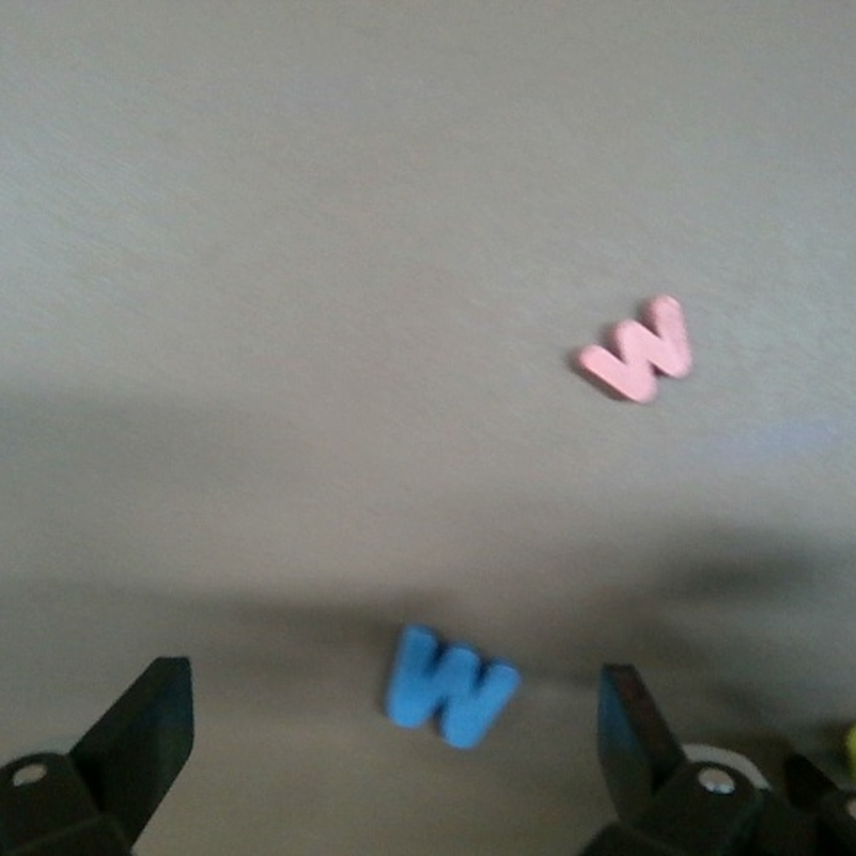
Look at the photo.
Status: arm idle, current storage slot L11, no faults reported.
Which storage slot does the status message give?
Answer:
Slot L11
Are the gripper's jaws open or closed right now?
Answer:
They are open.
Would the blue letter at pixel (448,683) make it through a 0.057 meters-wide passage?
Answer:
Yes
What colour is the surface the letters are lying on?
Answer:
The surface is a greyish beige.
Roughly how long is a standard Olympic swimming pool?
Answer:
50 metres
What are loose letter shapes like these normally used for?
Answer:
They are normally used for learning the alphabet and spelling out words.
